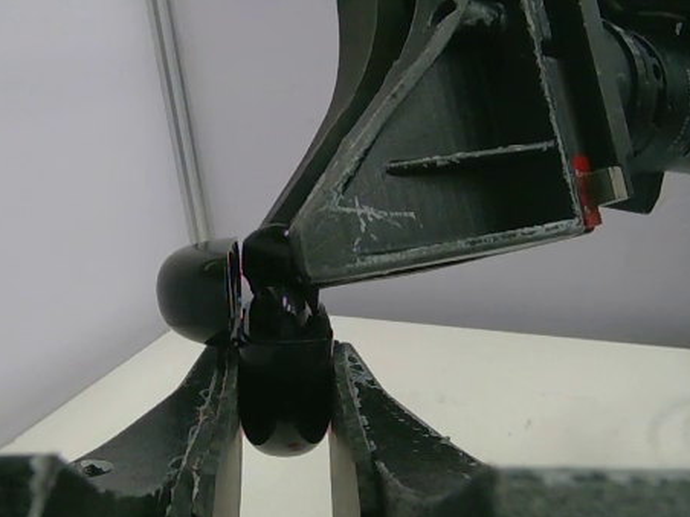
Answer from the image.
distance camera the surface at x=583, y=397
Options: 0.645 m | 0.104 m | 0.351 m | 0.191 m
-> 0.645 m
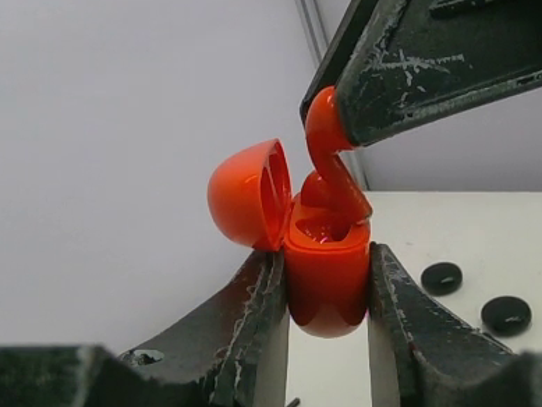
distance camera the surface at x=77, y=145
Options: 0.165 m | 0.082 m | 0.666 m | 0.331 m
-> 0.666 m
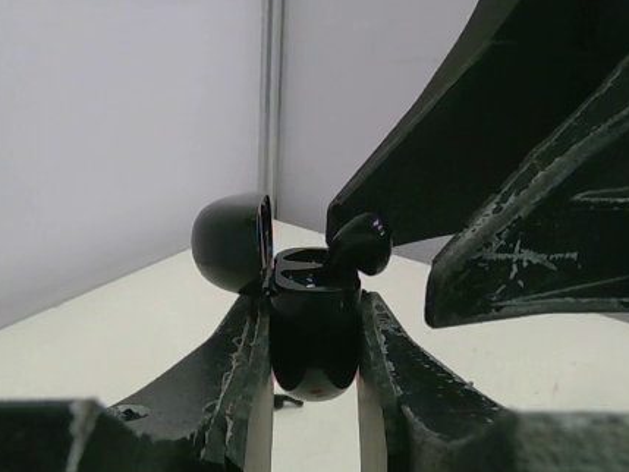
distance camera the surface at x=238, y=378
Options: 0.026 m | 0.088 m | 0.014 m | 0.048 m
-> 0.088 m
